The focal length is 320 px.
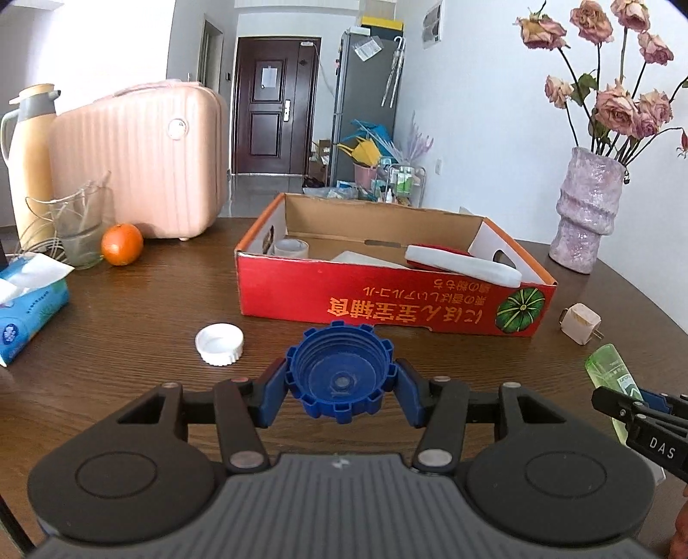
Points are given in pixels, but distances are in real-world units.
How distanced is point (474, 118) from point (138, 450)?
166.3cm

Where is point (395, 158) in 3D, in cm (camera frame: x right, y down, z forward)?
(37.6, -91.5, 214.9)

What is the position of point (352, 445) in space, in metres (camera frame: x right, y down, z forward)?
(0.007, 0.106, 0.197)

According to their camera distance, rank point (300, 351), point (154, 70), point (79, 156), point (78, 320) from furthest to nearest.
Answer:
point (154, 70) > point (79, 156) > point (78, 320) > point (300, 351)

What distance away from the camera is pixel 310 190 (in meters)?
2.732

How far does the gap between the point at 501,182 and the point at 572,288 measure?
84.1 centimetres

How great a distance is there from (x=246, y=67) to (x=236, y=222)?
4.395 m

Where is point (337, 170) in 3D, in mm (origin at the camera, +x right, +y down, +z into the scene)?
(-49, -1097, 2901)

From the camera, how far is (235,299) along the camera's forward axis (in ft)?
1.093

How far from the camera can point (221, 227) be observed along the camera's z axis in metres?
0.510

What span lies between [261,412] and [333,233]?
41.7 cm

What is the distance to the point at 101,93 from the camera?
1756mm

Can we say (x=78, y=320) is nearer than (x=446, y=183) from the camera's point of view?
Yes

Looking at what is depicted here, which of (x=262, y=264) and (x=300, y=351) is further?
(x=262, y=264)

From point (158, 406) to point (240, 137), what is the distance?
15.708 feet

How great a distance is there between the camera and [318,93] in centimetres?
392.0

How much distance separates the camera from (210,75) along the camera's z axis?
9.884ft

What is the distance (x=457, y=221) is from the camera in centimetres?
47.9

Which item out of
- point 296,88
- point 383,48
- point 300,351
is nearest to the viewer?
point 300,351

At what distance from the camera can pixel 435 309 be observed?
298 mm

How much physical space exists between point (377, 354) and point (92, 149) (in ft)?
1.592

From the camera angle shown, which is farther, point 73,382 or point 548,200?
point 548,200

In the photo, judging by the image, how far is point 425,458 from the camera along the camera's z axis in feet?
0.197
